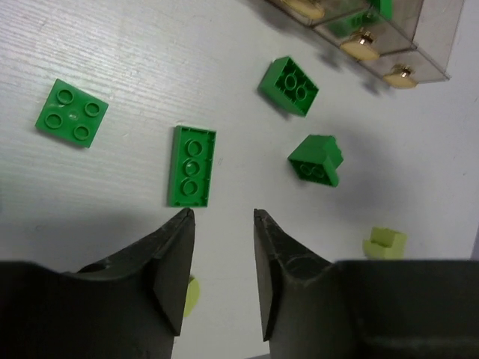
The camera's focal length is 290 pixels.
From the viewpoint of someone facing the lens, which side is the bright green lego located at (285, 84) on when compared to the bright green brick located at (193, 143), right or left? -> left
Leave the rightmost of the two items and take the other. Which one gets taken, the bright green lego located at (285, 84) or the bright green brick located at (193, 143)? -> the bright green brick
